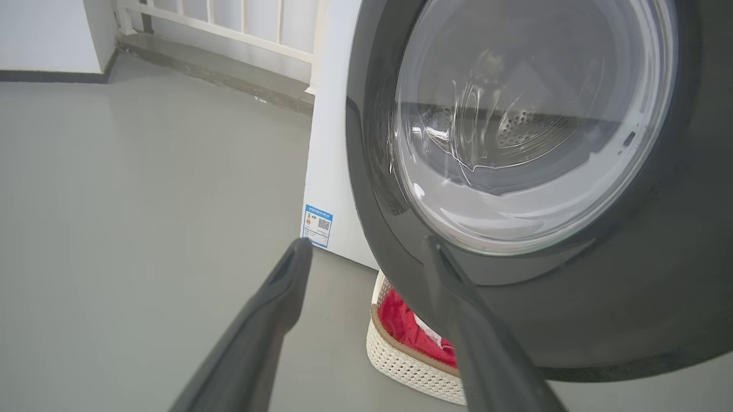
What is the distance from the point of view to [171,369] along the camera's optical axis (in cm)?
42.6

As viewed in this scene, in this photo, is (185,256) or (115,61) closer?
(185,256)

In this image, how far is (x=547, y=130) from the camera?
17.32 inches

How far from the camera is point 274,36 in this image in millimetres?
1168

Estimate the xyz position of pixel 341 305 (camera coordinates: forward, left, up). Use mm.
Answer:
(590, 51, -224)

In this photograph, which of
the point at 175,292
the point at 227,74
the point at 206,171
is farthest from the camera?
the point at 227,74

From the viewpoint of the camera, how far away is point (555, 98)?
0.416 meters

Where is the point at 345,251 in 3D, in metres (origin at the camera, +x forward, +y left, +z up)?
(0.660, 0.049, -0.123)

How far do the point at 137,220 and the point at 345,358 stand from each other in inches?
22.46

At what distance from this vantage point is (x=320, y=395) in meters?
0.450

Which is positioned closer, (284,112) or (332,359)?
(332,359)

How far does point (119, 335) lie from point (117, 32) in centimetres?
150.8

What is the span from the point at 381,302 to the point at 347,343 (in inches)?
4.75

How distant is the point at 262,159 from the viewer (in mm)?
943

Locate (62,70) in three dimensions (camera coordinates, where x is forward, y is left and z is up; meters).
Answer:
(1.052, 1.227, 0.523)

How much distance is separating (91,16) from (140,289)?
3.969ft

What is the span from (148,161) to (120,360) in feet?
1.976

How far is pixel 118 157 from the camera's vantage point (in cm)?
80.1

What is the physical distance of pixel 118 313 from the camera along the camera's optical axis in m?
0.470

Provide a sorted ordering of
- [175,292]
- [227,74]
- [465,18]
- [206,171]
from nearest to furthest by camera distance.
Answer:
1. [465,18]
2. [175,292]
3. [206,171]
4. [227,74]

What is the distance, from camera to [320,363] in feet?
1.606

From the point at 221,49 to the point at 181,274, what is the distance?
118.2 cm

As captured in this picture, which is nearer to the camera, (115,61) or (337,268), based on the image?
(337,268)
